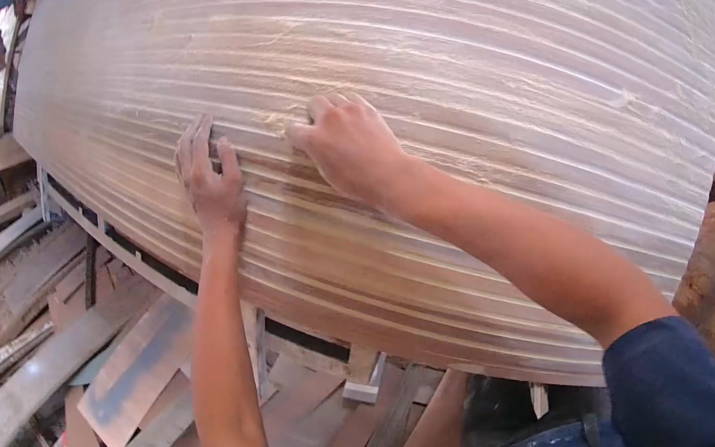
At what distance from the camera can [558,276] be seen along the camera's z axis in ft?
0.676

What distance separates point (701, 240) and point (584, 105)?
78.5 cm

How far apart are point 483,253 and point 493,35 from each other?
8.64 inches

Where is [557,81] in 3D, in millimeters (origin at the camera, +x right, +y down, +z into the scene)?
(200, -143, 255)

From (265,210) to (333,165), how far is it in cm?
15.4

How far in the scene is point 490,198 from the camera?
232 millimetres

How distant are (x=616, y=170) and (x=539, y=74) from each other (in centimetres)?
13.4

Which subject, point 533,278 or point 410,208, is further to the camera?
point 410,208

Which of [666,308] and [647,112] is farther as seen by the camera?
[647,112]

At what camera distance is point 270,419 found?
1.139 m

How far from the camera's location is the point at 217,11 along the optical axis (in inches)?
13.59

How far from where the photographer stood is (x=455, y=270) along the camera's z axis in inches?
13.23

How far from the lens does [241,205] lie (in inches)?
14.78

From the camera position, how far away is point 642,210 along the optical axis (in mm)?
252

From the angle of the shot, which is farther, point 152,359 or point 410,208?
point 152,359

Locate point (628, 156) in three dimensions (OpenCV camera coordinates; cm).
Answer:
(28.6, -6.6, 24.6)

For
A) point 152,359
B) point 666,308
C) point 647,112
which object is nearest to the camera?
point 666,308

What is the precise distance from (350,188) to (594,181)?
25.1 cm

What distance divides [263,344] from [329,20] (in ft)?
1.630

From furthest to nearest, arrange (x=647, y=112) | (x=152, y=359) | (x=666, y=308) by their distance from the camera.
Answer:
(x=152, y=359) → (x=647, y=112) → (x=666, y=308)

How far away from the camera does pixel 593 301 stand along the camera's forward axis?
0.628 feet

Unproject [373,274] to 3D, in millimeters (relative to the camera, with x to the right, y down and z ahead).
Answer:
(17, 58, 365)

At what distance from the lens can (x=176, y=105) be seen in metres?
0.396
